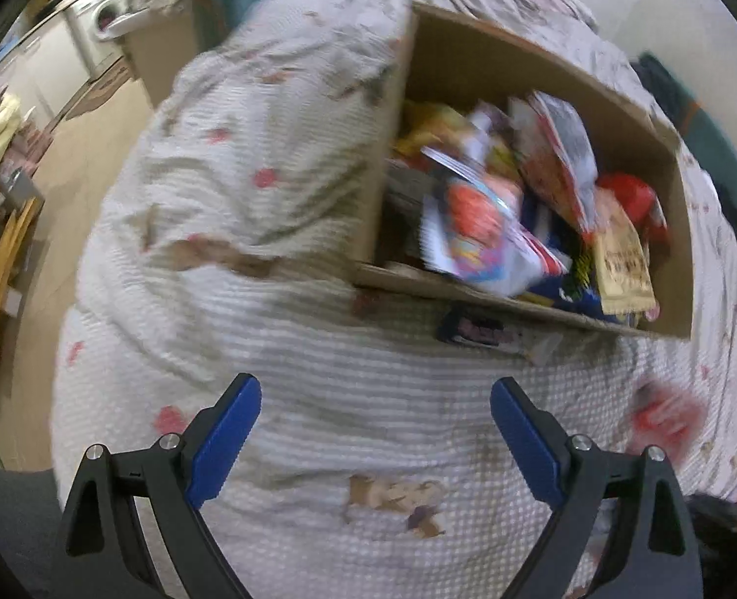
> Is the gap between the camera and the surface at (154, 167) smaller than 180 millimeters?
No
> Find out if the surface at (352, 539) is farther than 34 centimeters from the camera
No
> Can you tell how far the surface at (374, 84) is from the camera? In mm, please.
About 272 millimeters
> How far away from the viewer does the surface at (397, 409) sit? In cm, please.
About 17.6 centimeters
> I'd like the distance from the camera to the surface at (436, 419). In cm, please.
About 17.7 centimeters
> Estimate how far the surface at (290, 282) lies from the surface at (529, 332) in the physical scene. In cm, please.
About 17.2 centimeters
